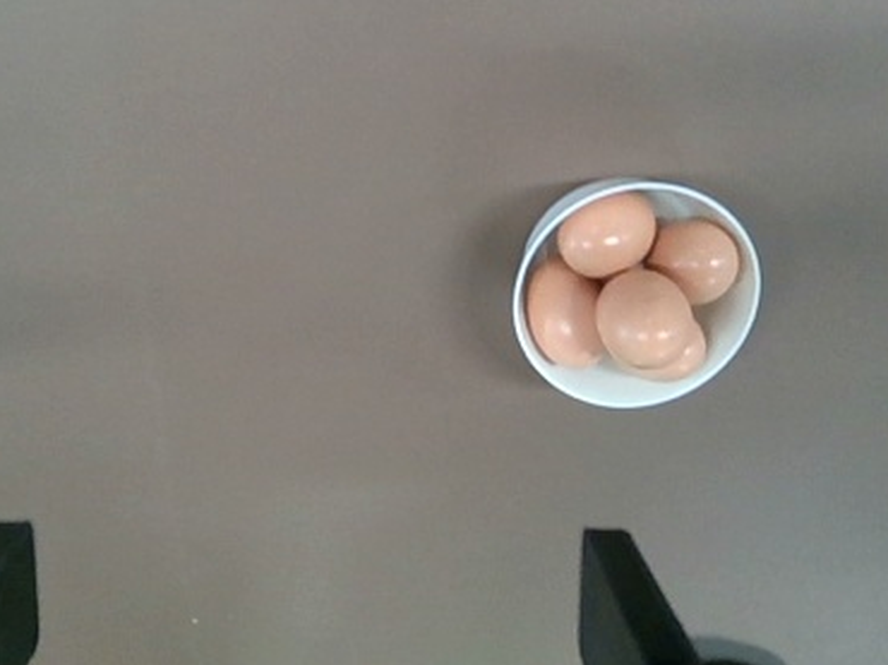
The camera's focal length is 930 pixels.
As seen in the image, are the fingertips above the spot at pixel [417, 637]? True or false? true
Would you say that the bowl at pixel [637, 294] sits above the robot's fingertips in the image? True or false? true
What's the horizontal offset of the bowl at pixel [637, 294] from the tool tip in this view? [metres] right: 0.129
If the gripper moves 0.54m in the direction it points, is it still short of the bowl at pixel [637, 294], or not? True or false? false
